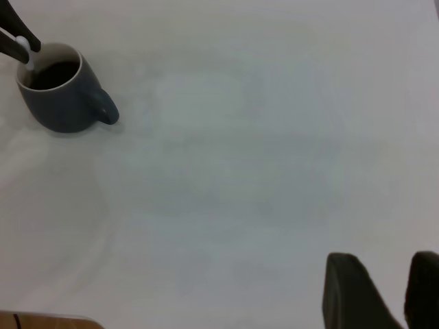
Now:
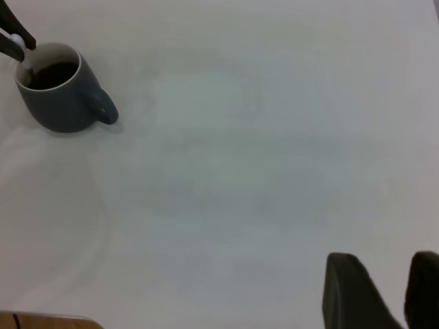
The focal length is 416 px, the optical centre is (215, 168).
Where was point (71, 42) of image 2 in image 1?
[72, 42]
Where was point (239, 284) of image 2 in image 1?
[240, 284]
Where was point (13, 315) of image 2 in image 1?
[14, 315]
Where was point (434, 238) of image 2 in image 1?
[434, 238]
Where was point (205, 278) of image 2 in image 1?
[205, 278]
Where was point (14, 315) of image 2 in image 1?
[14, 315]
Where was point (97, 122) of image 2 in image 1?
[97, 122]
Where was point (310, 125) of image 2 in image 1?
[310, 125]
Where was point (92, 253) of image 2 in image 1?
[93, 253]
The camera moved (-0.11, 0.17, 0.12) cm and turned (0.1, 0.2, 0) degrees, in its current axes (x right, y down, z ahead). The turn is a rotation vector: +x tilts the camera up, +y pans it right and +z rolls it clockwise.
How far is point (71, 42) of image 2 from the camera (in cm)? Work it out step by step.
Match in image 1: (72, 42)
Lens distortion: small
With the camera's turn undone = (72, 42) rotated by (-0.1, -0.2, 0) degrees = (70, 43)
Disparity in x = 70 - 71 = -1 px, too small to triangulate
Estimated depth ~ 72.1 cm
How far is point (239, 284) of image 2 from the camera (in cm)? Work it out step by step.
Match in image 1: (240, 284)
Lens distortion: small
With the camera's turn undone = (240, 284) rotated by (-0.1, -0.2, 0) degrees = (239, 285)
Disparity in y = 285 - 284 = 1 px, too small to triangulate
Estimated depth ~ 52.7 cm
